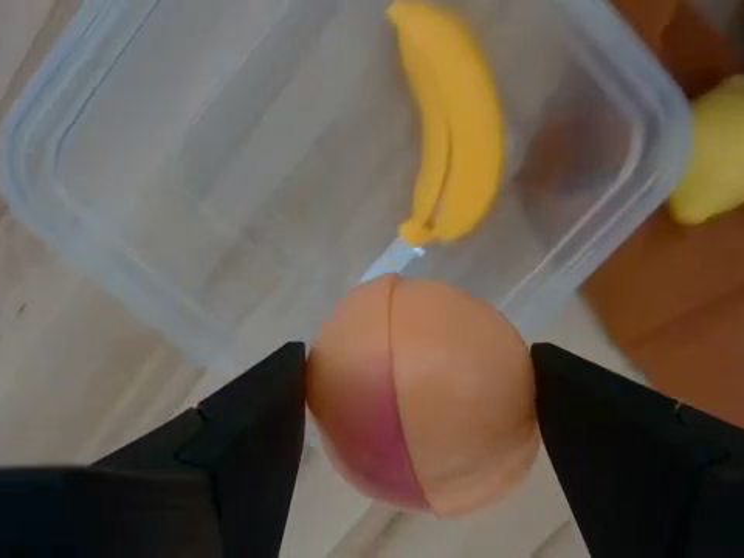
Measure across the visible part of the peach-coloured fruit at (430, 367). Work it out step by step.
Real size ≈ 4.4 cm
Opposite edges: (401, 505), (448, 287)
Apparent size = sqrt((448 - 401)^2 + (505 - 287)^2) = 223 px
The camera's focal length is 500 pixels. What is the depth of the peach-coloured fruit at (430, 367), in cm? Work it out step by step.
Depth = focal length * real size / apparent size = 500 * 4.4 / 223 = 9.9 cm
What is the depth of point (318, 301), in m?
0.23
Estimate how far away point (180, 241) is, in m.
0.22
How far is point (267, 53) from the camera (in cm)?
20.3
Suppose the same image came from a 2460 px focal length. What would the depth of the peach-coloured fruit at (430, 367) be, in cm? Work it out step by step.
Depth = focal length * real size / apparent size = 2460 * 4.4 / 223 = 48.5 cm
